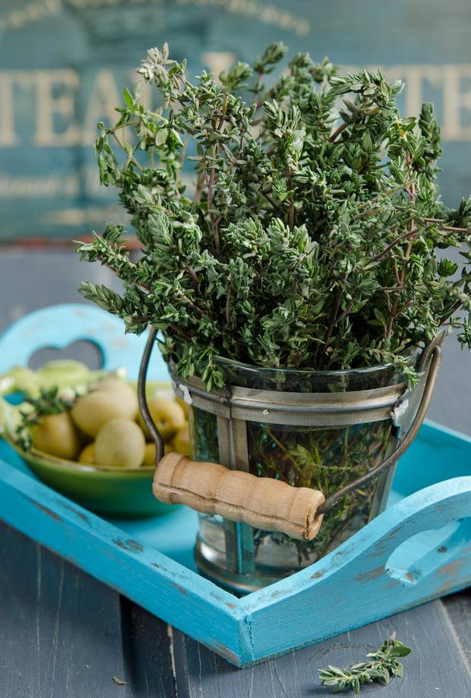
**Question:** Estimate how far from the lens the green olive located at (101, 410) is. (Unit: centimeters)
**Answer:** about 66.1 cm

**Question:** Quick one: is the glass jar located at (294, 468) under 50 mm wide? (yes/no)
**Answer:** no

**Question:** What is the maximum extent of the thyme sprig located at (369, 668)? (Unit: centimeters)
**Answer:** about 3.7 cm

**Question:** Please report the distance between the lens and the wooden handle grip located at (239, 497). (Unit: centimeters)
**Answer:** about 52.7 cm

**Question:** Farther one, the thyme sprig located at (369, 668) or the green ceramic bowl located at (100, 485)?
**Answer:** the green ceramic bowl

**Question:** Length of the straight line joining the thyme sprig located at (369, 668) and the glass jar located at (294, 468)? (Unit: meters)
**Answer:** about 0.084 m

